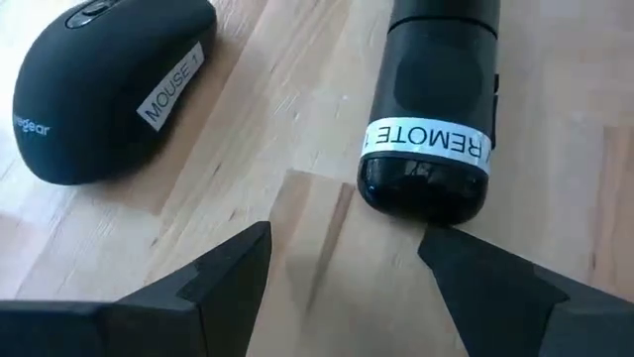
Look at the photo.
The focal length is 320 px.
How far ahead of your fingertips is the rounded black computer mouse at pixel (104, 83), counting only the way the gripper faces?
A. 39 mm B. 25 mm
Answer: B
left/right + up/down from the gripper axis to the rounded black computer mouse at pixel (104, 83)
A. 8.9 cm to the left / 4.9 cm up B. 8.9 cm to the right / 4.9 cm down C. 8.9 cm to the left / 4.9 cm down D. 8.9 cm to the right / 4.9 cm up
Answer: A
